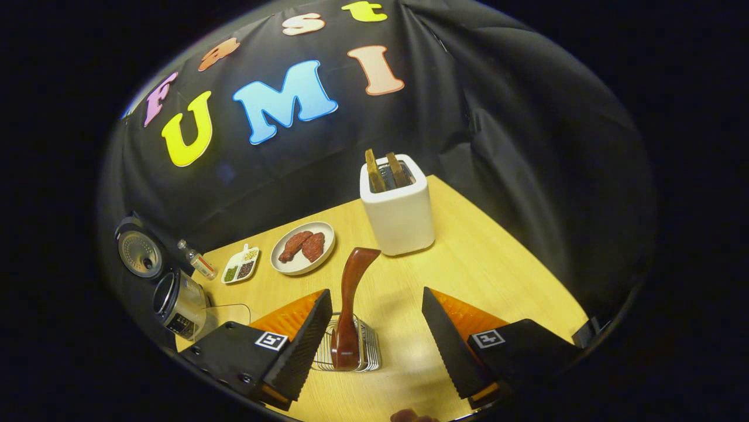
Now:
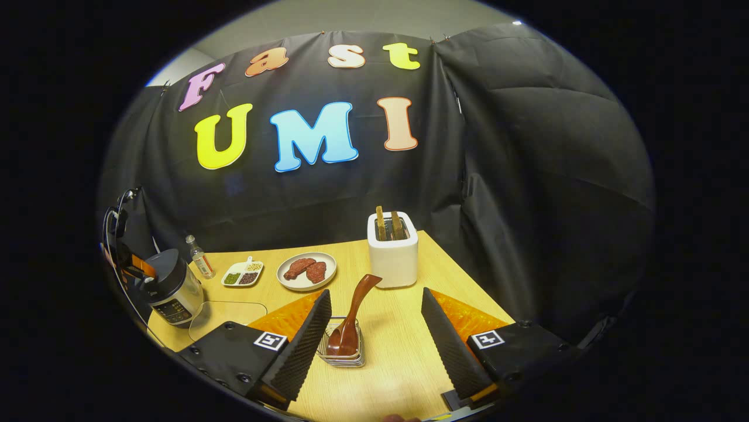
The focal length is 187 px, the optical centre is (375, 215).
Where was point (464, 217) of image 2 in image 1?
[477, 156]
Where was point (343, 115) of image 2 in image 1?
[312, 72]
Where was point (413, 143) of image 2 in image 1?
[399, 84]
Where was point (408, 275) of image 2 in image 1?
[423, 233]
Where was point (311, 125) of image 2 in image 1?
[278, 90]
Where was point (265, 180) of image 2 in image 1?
[243, 158]
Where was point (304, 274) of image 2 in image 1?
[300, 252]
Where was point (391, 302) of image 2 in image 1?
[406, 275]
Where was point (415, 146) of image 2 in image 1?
[403, 87]
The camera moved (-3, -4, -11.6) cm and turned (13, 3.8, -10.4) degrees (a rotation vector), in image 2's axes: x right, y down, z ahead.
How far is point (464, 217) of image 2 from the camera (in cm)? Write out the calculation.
In image 1: (477, 156)
Lens distortion: too large to triangulate
Depth by eye ≈ 83.2 cm
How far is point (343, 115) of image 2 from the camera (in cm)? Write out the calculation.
In image 1: (312, 72)
Lens distortion: too large to triangulate
Depth by eye ≈ 68.6 cm
